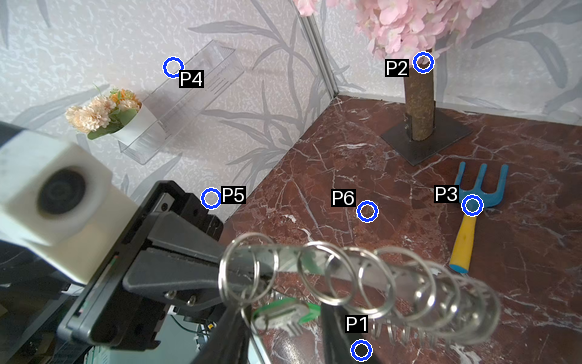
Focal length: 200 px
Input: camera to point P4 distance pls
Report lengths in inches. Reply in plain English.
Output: The distance from the camera to point P4 is 21.7 inches.
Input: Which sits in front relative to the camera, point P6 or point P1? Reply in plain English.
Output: The nearer to the camera, of point P6 and point P1, is point P1.
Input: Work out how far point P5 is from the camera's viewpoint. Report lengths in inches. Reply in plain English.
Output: Looking through the camera, point P5 is about 29.9 inches away.
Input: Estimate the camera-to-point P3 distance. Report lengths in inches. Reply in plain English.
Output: The distance between the lens and point P3 is 15.2 inches.
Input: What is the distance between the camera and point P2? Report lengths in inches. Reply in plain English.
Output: Relative to the camera, point P2 sits at a depth of 12.9 inches.
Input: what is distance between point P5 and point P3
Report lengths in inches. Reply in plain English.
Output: Going straight from point P5 to point P3 covers 28.7 inches.
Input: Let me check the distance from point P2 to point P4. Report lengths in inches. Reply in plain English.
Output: Taking depth into account, point P2 and point P4 are 22.7 inches apart.
